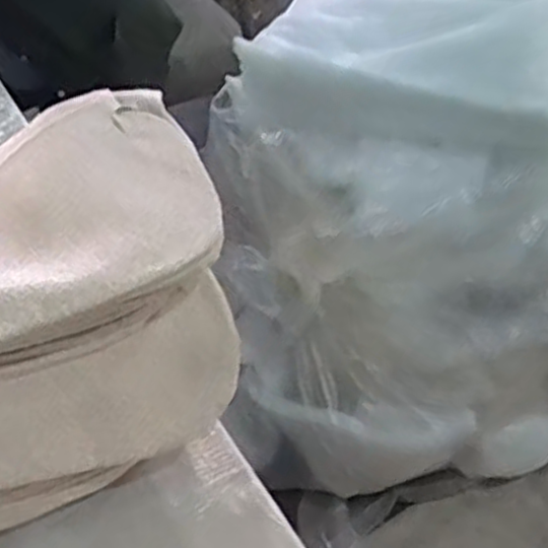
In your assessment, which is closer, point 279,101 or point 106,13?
point 279,101

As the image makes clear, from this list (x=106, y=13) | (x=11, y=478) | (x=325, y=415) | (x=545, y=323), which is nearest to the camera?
(x=11, y=478)

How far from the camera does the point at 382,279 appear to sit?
1.325 m

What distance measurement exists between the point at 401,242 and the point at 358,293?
0.120 m

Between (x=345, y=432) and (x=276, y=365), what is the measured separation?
0.187 meters

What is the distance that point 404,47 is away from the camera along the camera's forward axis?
1299mm

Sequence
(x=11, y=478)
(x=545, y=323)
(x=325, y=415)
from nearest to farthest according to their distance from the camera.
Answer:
(x=11, y=478) < (x=545, y=323) < (x=325, y=415)

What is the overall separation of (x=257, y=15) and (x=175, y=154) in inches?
87.99

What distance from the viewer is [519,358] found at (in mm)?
1272

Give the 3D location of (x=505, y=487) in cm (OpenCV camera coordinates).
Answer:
(46.4, 42.7, 147.9)

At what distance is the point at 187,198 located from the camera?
2.320 feet

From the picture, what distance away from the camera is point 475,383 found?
4.327ft

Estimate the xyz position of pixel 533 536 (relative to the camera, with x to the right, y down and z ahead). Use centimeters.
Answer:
(51.2, 51.7, 144.7)

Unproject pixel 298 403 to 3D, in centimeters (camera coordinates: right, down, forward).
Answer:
(4.7, 24.4, 142.2)

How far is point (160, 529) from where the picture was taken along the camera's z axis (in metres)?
0.765

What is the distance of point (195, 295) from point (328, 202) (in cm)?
75.7

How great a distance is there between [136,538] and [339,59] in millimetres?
898

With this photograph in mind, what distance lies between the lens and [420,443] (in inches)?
52.99

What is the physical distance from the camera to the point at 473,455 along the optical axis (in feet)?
4.603

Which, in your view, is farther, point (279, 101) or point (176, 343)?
point (279, 101)

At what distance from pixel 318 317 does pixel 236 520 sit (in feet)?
2.052

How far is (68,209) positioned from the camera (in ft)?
2.320

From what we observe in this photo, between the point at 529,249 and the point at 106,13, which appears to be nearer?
the point at 529,249
